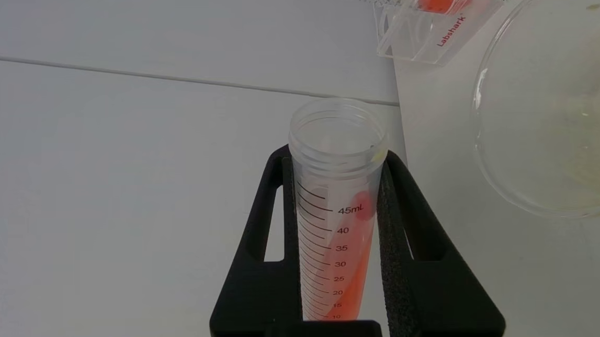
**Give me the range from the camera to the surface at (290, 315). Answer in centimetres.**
Maybe 6.7 cm.

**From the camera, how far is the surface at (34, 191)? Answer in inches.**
Roughly 13.6 in from the viewpoint.

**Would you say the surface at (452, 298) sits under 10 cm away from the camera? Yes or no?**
Yes.

